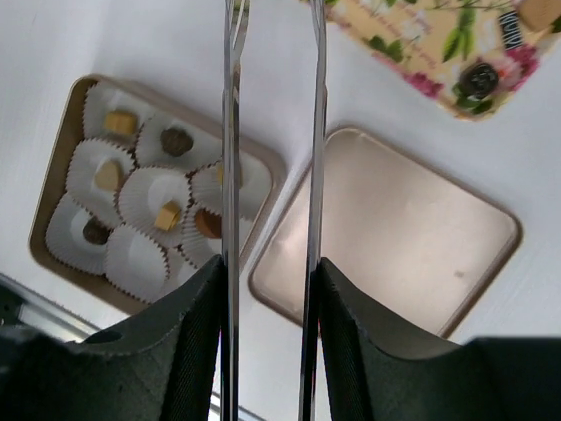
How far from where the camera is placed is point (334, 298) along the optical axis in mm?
104

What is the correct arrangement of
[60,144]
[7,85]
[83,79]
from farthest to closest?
1. [7,85]
2. [60,144]
3. [83,79]

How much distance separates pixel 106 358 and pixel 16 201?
1.474 feet

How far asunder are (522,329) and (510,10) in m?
0.263

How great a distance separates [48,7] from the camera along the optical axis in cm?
35.7

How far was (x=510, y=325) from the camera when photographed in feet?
1.134

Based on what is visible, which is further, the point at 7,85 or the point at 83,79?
the point at 7,85

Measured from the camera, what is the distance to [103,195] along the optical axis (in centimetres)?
38.2

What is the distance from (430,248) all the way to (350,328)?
0.934 feet

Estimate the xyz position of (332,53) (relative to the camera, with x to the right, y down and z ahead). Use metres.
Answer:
(0.043, -0.129, 0.323)

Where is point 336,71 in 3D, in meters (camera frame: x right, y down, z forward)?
(0.046, -0.115, 0.326)

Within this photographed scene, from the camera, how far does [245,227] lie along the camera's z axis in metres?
0.360

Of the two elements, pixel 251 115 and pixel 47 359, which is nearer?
pixel 47 359

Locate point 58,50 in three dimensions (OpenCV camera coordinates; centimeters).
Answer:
(-20.8, -15.0, 36.4)

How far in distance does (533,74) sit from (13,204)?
502mm

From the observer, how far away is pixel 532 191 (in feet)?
1.047

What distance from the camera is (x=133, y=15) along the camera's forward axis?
34.5 cm

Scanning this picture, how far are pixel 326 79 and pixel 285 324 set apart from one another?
0.232 m

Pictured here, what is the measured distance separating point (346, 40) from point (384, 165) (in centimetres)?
10.7

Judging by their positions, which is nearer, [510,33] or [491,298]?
[510,33]

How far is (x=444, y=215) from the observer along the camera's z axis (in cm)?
33.5

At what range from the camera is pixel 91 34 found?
35.5 cm

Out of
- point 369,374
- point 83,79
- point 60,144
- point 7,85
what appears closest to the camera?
point 369,374
